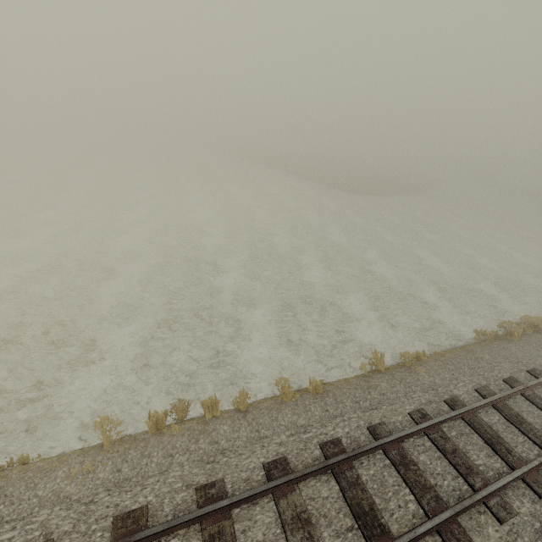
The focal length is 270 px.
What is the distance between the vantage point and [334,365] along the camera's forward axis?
9883mm

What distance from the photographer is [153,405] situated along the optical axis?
7781 mm

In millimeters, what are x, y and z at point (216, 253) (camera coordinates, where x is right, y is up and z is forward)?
(-3386, 1076, 16797)

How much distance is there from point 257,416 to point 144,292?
8.20 meters

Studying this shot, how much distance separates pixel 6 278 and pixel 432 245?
1107 inches

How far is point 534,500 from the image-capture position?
235 inches

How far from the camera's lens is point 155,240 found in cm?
1759

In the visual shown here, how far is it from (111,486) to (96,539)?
85cm

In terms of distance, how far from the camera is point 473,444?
6.93m

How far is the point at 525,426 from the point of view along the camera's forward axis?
24.7 feet

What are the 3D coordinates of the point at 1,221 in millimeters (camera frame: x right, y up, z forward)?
(-17216, 3162, 17297)

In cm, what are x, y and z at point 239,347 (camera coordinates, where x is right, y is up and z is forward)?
(-118, -285, 1009)

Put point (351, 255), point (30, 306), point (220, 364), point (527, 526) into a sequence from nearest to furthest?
point (527, 526) → point (220, 364) → point (30, 306) → point (351, 255)

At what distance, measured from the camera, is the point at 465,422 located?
293 inches

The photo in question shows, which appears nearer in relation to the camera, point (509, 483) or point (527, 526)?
point (527, 526)

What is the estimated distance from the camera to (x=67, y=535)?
4.56 metres

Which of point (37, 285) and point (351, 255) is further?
point (351, 255)

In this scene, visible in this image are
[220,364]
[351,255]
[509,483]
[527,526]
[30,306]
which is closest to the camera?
[527,526]

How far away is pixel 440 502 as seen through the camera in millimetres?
5641

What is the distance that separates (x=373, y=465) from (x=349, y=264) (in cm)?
1275

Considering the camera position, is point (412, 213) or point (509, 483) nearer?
point (509, 483)
